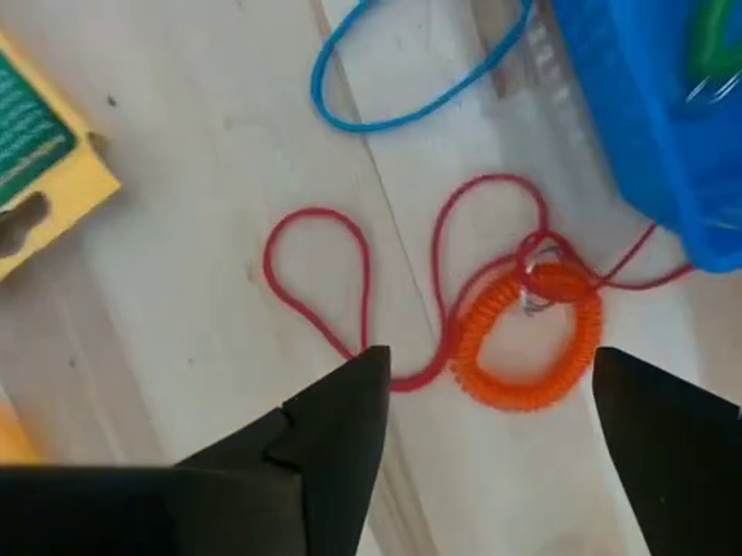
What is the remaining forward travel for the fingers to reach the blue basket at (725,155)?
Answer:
It's 7.5 cm.
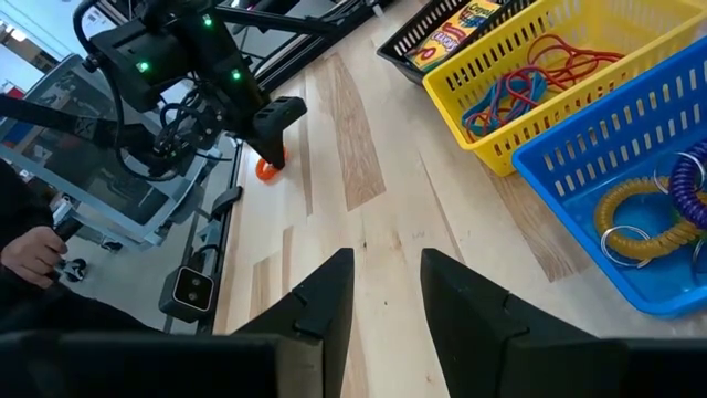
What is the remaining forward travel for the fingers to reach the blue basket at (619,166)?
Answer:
It's 12.6 cm.
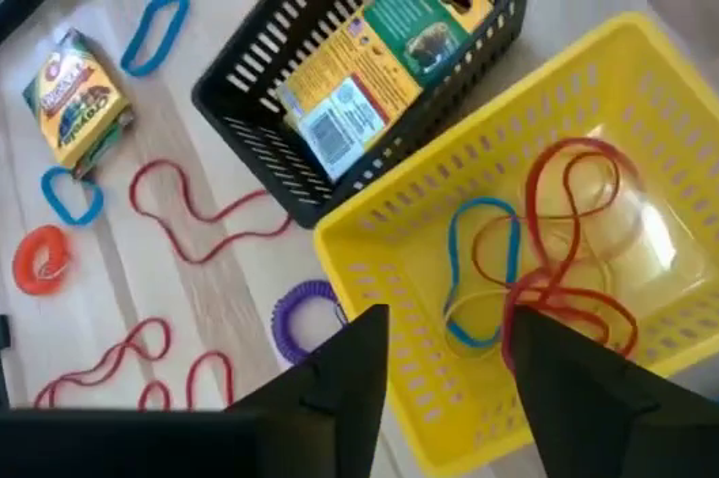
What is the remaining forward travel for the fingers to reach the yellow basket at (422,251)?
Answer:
It's 11.7 cm.
